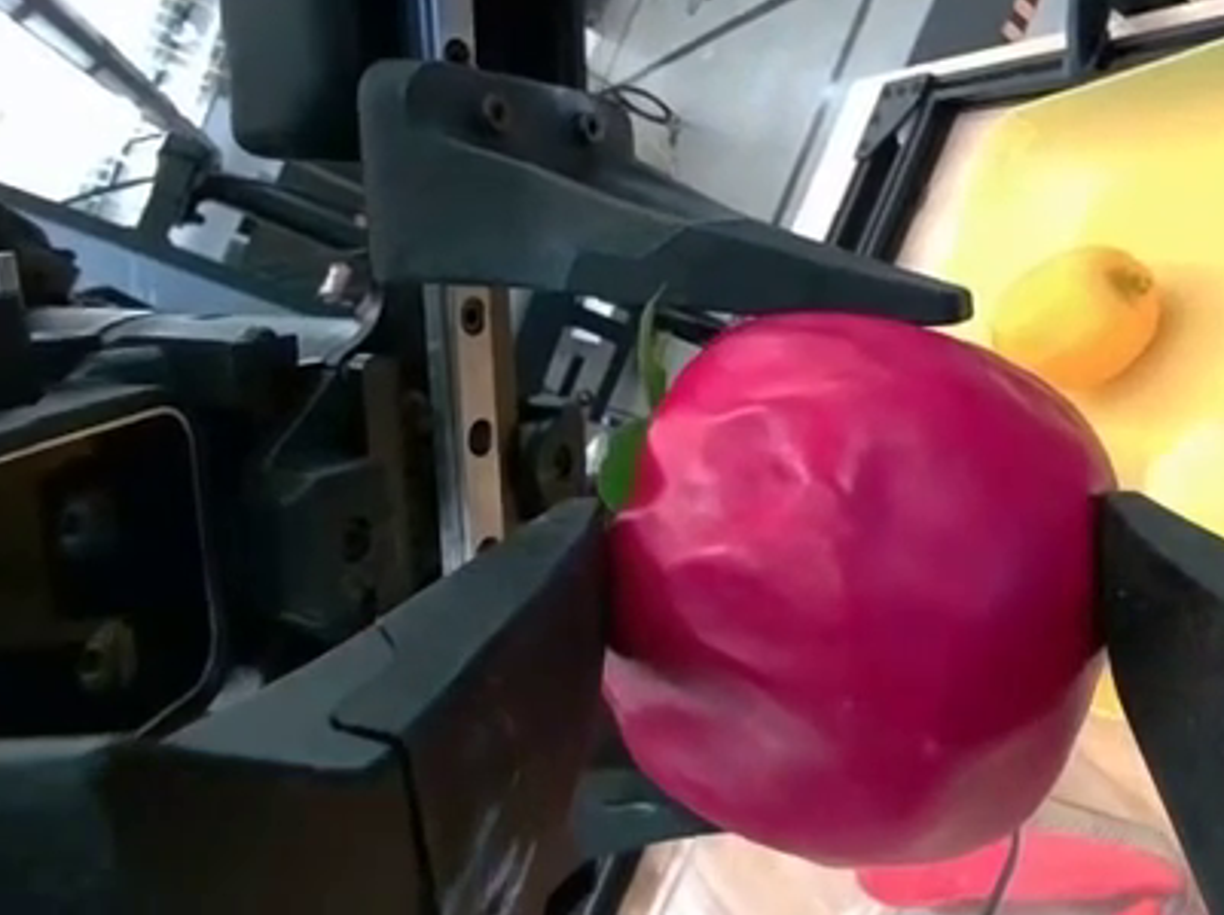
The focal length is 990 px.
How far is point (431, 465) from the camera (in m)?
0.161
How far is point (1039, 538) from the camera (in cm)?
9.8
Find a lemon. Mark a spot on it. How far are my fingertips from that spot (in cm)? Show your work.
Where the fingertips would meet: at (854, 543), depth ≈ 10.9 cm
Lemon: at (1075, 309), depth ≈ 42.4 cm
Forward = object depth − fingertip depth = 42.4 − 10.9 = 31.5 cm
Right of the fingertips ≈ 12.6 cm
Down from the fingertips ≈ -4.7 cm
Straight-line distance = √(forward² + right² + down²) = √(31.5² + 12.6² + (-4.7)²) = 34.3 cm
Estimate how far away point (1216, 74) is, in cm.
43.4
